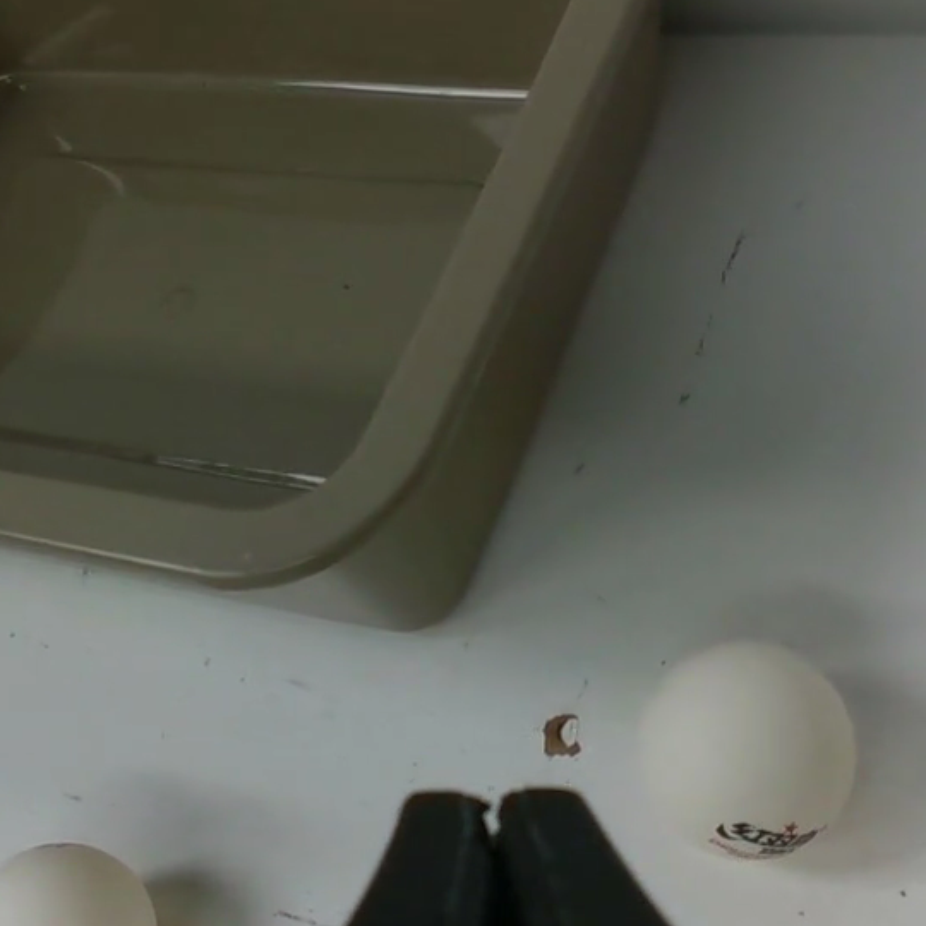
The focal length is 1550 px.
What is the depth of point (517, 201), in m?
0.290
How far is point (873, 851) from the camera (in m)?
0.296
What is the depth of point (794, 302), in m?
0.371
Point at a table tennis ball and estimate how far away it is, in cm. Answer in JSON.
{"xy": [745, 715], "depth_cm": 27.7}
